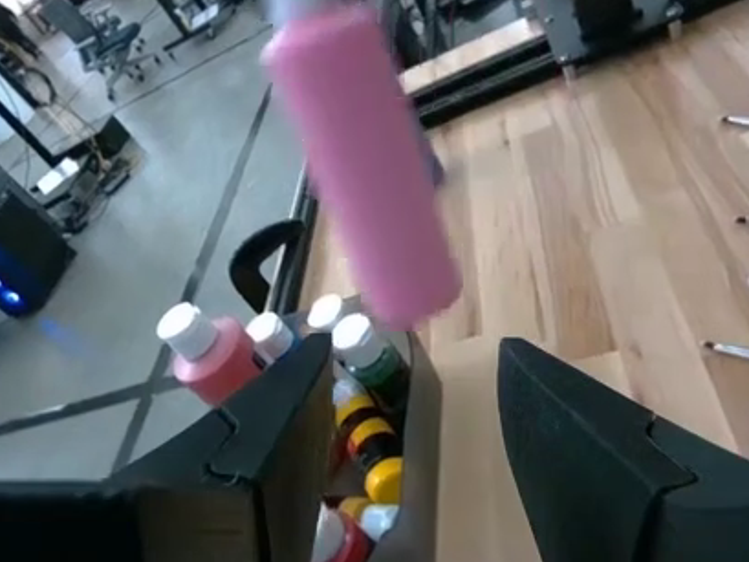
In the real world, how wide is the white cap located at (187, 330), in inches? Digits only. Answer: 1.3
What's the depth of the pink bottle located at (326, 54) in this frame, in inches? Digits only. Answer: 8.4
